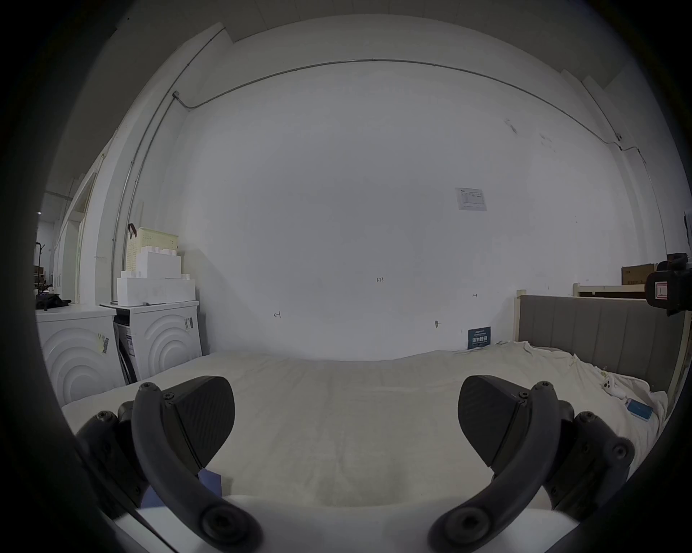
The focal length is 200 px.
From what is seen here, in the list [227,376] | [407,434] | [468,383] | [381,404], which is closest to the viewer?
[468,383]

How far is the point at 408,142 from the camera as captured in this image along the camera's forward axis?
1.197m

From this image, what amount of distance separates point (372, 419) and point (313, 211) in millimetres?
1146

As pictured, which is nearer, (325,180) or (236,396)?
(236,396)

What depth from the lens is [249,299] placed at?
1.258 m

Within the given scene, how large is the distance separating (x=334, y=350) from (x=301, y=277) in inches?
19.25

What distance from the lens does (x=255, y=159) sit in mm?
1302

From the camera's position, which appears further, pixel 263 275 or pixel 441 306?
pixel 263 275

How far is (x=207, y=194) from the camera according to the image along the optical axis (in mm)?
1339

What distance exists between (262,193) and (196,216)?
65.4 cm

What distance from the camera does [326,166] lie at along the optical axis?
4.077 ft

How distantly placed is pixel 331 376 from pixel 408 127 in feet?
5.529

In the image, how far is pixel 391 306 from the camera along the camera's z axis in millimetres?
1170

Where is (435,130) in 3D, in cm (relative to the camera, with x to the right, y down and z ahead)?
(66.8, -110.3, 118.1)

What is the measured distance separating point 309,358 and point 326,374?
0.320 m

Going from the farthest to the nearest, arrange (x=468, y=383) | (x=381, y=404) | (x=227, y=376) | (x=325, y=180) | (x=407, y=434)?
(x=325, y=180) > (x=227, y=376) > (x=381, y=404) > (x=407, y=434) > (x=468, y=383)

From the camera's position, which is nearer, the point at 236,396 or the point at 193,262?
the point at 236,396

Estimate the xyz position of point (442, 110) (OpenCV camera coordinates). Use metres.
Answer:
(0.782, -1.368, 1.181)

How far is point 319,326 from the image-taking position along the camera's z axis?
47.37 inches

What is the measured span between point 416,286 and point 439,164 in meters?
0.855

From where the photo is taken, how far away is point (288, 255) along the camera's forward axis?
1.243 m

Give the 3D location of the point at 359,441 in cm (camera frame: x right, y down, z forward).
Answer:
(3.6, 44.1, 43.2)

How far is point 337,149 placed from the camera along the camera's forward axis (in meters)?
1.240
